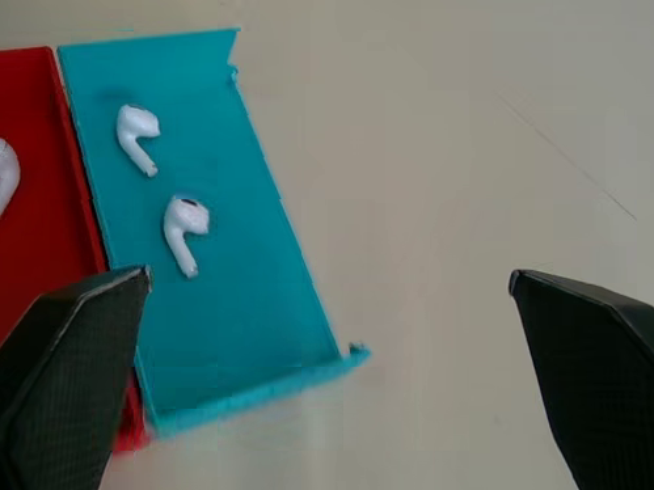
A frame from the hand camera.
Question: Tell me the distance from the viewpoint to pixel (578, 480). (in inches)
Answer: About 3.1 in.

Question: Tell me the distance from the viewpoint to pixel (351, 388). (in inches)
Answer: About 8.1 in.

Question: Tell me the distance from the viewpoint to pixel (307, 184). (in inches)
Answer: About 9.8 in.

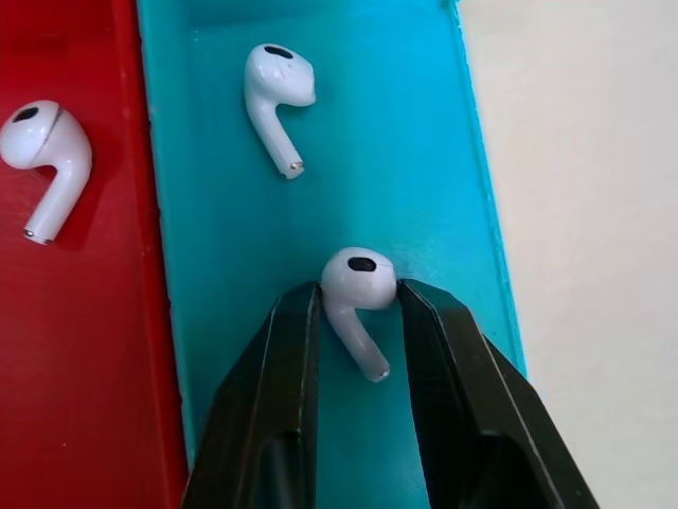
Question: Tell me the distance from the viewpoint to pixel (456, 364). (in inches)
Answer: About 2.5 in.

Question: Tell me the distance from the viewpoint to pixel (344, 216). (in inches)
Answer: About 4.3 in.

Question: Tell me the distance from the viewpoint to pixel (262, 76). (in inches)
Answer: About 3.8 in.

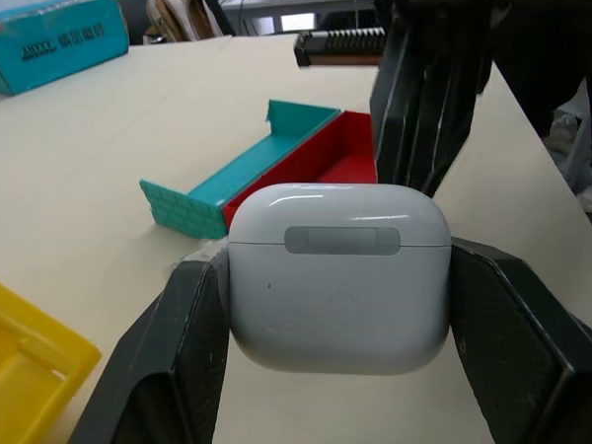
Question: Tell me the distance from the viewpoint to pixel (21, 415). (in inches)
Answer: About 5.4 in.

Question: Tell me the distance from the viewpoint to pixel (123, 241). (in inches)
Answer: About 10.5 in.

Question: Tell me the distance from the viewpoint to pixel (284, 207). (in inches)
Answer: About 3.5 in.

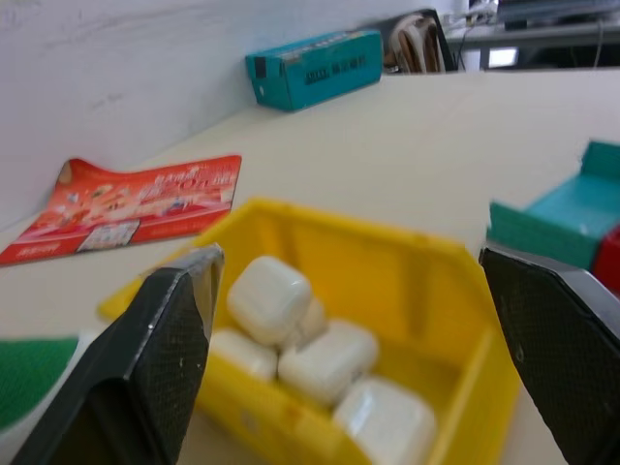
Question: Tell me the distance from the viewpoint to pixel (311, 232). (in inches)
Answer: About 9.3 in.

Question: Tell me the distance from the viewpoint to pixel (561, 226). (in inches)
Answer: About 9.8 in.

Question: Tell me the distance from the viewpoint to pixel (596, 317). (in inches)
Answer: About 2.4 in.

